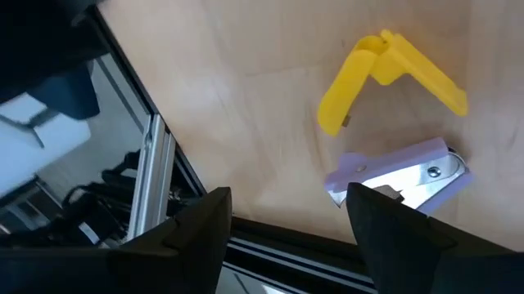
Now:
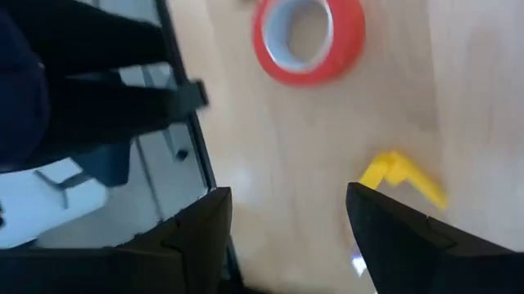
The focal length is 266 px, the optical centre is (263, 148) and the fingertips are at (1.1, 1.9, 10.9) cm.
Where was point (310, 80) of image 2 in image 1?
out of view
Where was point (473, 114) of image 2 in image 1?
out of view
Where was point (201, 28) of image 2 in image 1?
out of view
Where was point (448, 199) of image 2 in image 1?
[469, 101]
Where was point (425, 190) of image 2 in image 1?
[437, 91]
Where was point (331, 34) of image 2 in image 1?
out of view
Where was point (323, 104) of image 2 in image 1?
out of view
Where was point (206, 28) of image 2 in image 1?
out of view
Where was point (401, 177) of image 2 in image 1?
[397, 73]
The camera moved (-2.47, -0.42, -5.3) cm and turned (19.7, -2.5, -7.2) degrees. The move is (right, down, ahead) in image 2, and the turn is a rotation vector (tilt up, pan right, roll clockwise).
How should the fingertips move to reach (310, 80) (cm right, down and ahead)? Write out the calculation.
In image 1: out of view, so can't triangulate
Estimated depth ≈ 14.5 cm
Right of the camera = (x − centre x) × depth / focal length = (310 − 263) × 14.5 / 266 = 2.6 cm
Down from the camera = (y − centre y) × depth / focal length = (80 − 148) × 14.5 / 266 = -3.7 cm
From the fingertips = (right, down, depth) − fingertips = (2.6, -3.7, 14.5) − (1.1, 1.9, 10.9) = (1.5, -5.6, 3.6) cm
Would the fingertips close on that exact spot? no
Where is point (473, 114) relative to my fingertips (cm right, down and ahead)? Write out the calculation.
In image 1: out of view, so can't triangulate
Estimated depth ≈ 12.7 cm
Right of the camera ≈ 10.2 cm
Down from the camera ≈ -1.7 cm
From the fingertips = (right, down, depth) − fingertips = (10.2, -1.7, 12.7) − (1.1, 1.9, 10.9) = (9.1, -3.6, 1.8) cm
Would the fingertips close on that exact spot? no
